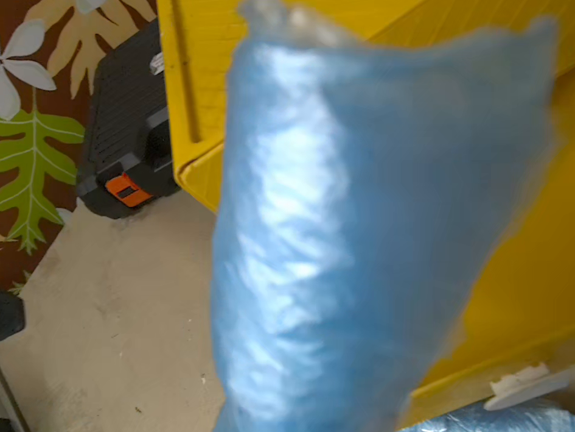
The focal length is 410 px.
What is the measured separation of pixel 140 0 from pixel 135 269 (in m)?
0.451

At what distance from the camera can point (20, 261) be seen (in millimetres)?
676

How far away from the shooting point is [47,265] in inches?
24.93

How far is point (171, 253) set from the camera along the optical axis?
1.655ft

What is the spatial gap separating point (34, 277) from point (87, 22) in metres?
0.388

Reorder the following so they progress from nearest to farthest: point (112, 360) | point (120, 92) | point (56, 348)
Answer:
point (112, 360)
point (56, 348)
point (120, 92)

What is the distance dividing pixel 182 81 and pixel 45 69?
1.799 ft

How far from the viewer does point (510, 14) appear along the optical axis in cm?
17.0

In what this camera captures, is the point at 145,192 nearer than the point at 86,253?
Yes

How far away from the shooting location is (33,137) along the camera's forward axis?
0.649m

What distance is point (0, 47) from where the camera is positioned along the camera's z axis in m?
0.591

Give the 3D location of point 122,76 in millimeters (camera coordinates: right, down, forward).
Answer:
(-242, -187, 609)

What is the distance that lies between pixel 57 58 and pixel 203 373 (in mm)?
524

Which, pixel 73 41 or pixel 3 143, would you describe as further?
pixel 73 41

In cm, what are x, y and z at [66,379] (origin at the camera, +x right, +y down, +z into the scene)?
(-28.2, 19.4, 49.5)

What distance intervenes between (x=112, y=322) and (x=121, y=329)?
0.024 m

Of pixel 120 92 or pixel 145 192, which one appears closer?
pixel 145 192

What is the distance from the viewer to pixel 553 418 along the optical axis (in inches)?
9.14

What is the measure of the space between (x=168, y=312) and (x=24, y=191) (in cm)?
37.5

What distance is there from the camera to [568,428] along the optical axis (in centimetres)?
22.7

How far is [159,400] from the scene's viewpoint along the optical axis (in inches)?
16.20

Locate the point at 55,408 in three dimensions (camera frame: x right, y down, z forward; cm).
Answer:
(-28.9, 22.3, 48.0)

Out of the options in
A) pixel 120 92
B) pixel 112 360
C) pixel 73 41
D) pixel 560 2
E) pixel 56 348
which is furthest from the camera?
pixel 73 41
